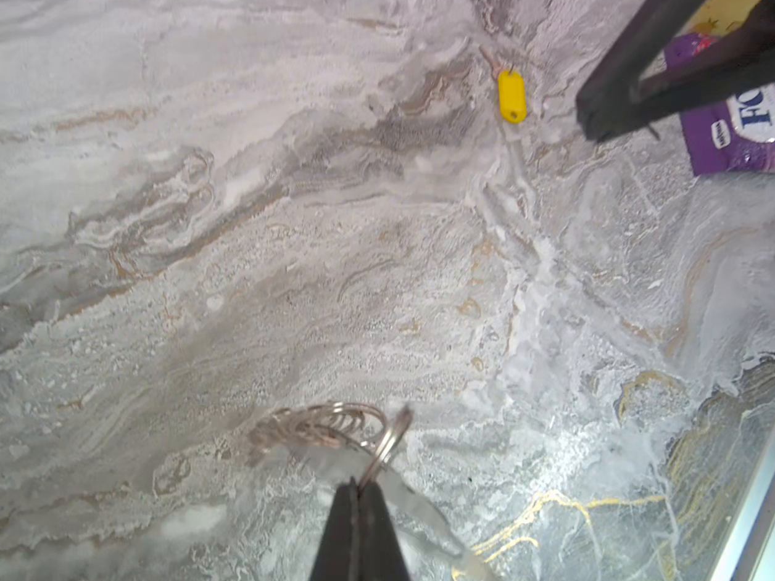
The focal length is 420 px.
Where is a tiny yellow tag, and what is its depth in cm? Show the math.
Location: (511, 87)
Endpoints: (509, 70), (514, 123)
Apparent span = √((514 - 509)² + (123 - 70)²) = 53 px
Real span ≈ 4.5 cm
Depth = focal length × real span / apparent span = 420 × 4.5 / 53 = 35.7 cm
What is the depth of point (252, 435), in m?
0.240
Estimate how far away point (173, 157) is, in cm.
30.1
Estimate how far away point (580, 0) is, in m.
0.399
